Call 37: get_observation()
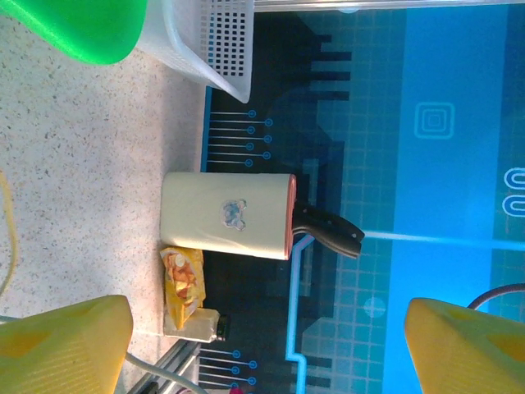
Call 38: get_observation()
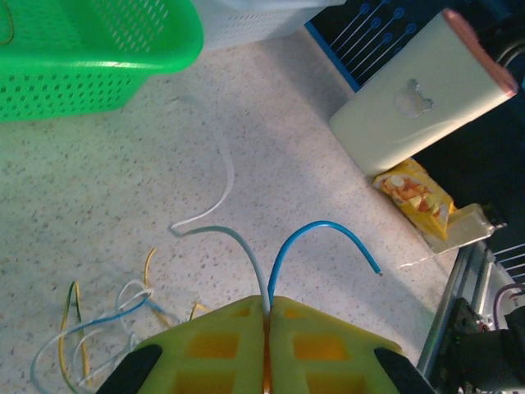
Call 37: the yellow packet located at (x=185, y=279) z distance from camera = 50.8 cm.
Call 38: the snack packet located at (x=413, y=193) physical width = 7.2 cm.
